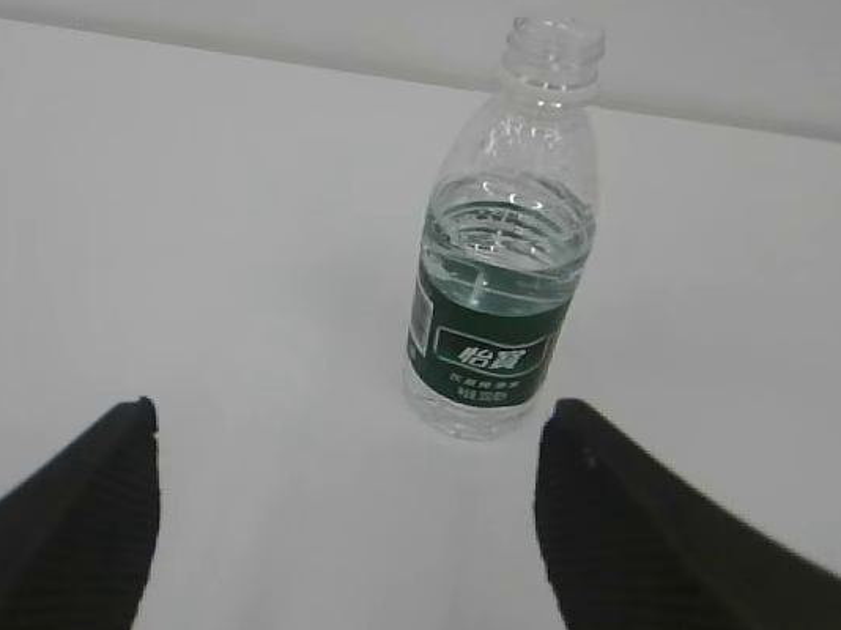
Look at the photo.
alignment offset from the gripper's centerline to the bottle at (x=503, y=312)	right 6 centimeters, down 6 centimeters
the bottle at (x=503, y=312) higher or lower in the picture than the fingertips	higher
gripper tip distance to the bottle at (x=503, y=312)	16 centimeters
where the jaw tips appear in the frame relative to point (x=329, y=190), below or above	below
